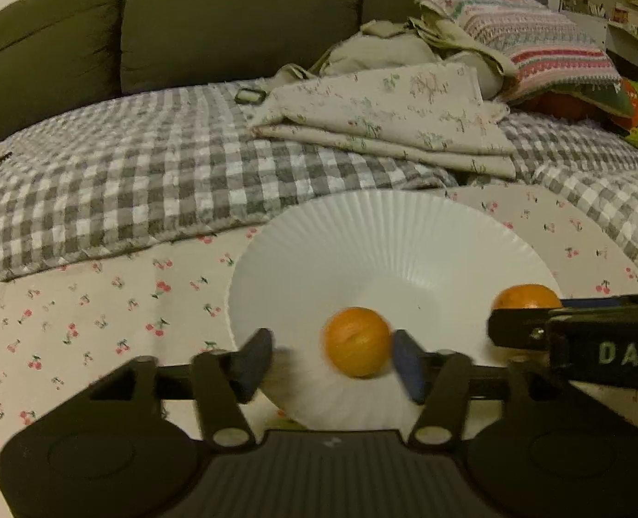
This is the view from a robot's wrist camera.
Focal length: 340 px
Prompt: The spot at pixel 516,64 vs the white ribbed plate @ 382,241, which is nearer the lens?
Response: The white ribbed plate @ 382,241 sits closer.

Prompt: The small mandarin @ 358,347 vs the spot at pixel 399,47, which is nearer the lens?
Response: The small mandarin @ 358,347 sits closer.

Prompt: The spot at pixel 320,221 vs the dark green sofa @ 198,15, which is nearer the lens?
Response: The spot at pixel 320,221 sits closer.

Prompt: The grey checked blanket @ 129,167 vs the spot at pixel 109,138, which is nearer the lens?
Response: The grey checked blanket @ 129,167 sits closer.

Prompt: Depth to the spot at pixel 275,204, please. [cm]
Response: The depth is 30 centimeters.

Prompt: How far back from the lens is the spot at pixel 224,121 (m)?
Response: Depth: 0.39 meters.

